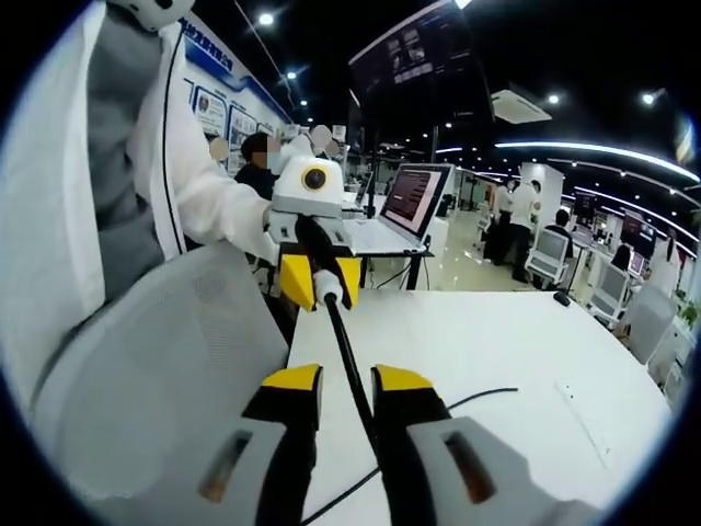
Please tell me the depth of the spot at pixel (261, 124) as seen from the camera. 278.6 cm
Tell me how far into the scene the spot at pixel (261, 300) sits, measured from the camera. 38.2 cm
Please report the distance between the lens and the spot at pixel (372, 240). 66.2 cm
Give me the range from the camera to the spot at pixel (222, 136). 193.9 cm
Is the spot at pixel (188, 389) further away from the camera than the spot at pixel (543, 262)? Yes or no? no
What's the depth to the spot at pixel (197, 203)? 28.7 cm
